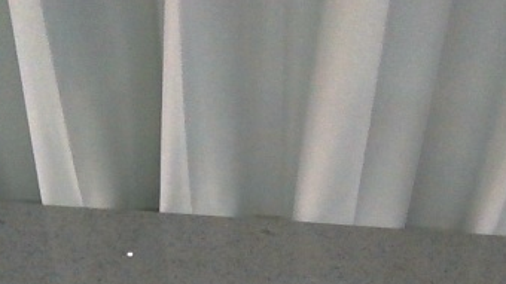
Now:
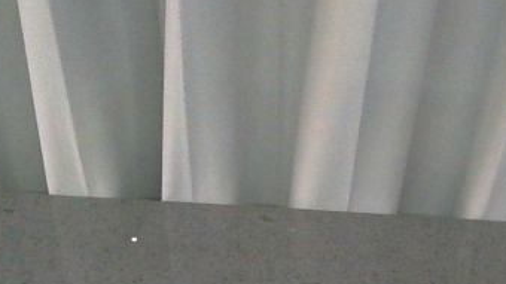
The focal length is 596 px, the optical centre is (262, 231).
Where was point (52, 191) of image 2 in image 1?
[46, 201]
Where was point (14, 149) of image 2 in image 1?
[6, 156]
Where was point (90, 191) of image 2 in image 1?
[84, 201]
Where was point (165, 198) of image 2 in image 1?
[163, 209]
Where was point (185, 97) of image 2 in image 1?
[184, 105]
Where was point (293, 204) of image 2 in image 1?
[297, 217]
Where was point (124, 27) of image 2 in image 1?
[121, 31]
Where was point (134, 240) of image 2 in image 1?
[130, 254]
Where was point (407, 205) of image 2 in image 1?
[415, 219]
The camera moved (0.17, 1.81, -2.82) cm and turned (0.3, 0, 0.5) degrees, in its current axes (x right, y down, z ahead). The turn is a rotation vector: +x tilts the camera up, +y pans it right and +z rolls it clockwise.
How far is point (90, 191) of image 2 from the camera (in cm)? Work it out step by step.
In image 1: (84, 201)
Lens distortion: small
Without the rotation = (84, 201) rotated by (-0.3, 0, -0.5) degrees = (84, 206)
Parallax in y = 206 - 191 = 15 px
Pixels from centre = 206 - 231 = -25 px
Depth = (focal length × move down - pixels from centre × move ahead) / parallax = (596 × 1.81 - (-25) × (-2.82)) / 15 = (1078.76 - 70.5) / 15 = 1008.26 / 15 = 67.2 cm
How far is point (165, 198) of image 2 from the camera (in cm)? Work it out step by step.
In image 1: (163, 209)
Lens distortion: small
Without the rotation = (163, 209) rotated by (-0.3, 0, -0.5) degrees = (163, 213)
Parallax in y = 213 - 198 = 15 px
Pixels from centre = 213 - 231 = -18 px
Depth = (focal length × move down - pixels from centre × move ahead) / parallax = (596 × 1.81 - (-18) × (-2.82)) / 15 = (1078.76 - 50.76) / 15 = 1028 / 15 = 68.5 cm
